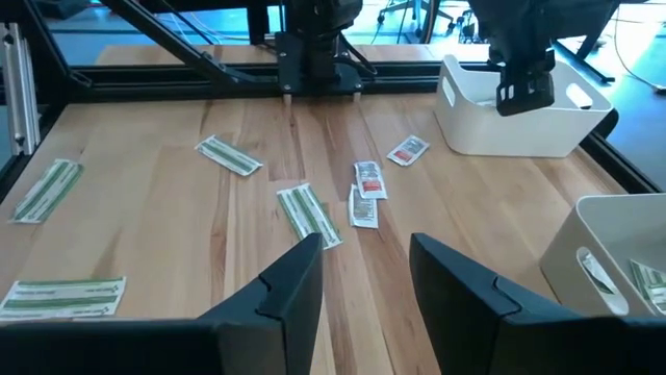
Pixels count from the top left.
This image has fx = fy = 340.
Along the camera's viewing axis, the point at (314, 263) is 0.085 meters out.
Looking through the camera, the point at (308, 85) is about 0.508 meters away.
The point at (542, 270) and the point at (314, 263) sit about 0.335 meters from each other.
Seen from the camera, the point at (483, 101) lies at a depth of 0.533 meters.
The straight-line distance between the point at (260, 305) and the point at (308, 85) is 0.480 meters.
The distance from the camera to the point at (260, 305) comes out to 0.062 meters.
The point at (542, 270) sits 0.337 meters from the camera.
